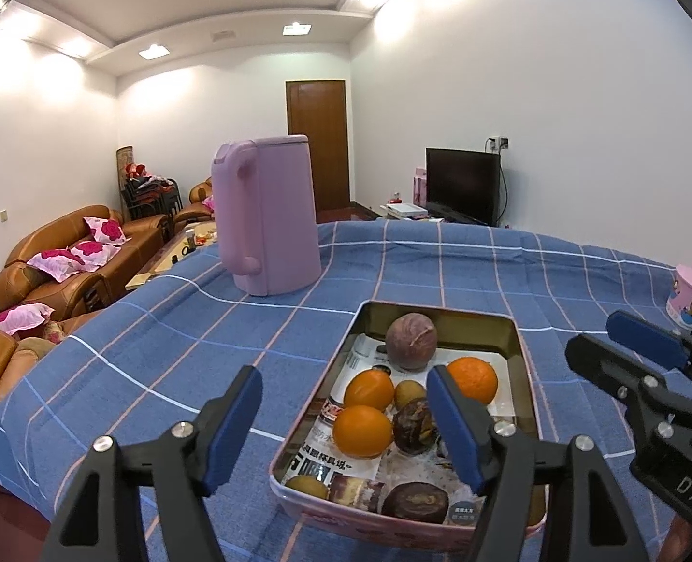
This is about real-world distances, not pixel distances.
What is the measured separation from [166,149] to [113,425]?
438.9 centimetres

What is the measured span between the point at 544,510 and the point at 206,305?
0.408m

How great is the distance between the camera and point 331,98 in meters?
3.749

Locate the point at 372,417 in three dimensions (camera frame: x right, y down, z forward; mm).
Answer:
(17, 86, 173)

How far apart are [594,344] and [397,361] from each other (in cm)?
17.0

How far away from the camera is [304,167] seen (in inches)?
14.99

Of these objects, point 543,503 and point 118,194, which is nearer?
point 543,503

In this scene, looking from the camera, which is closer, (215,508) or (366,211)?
(215,508)

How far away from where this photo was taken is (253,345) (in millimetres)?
289

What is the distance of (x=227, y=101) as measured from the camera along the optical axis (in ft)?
10.976

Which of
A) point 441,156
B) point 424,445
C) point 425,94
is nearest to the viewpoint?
point 424,445

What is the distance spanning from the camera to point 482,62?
1.361 meters

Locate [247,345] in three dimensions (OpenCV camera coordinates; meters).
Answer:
(-0.103, 0.067, 0.290)

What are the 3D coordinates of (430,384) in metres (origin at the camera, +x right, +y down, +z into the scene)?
(0.033, 0.040, 0.106)

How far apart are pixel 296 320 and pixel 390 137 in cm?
309.5

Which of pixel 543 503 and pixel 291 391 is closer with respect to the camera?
pixel 543 503

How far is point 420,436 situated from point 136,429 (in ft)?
0.732

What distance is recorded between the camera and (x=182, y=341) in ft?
0.957

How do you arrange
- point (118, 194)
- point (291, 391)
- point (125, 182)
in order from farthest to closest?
1. point (118, 194)
2. point (125, 182)
3. point (291, 391)

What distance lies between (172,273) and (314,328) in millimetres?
258

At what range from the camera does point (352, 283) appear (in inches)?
16.42

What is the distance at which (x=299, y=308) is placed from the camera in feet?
1.185

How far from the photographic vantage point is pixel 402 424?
0.169 metres
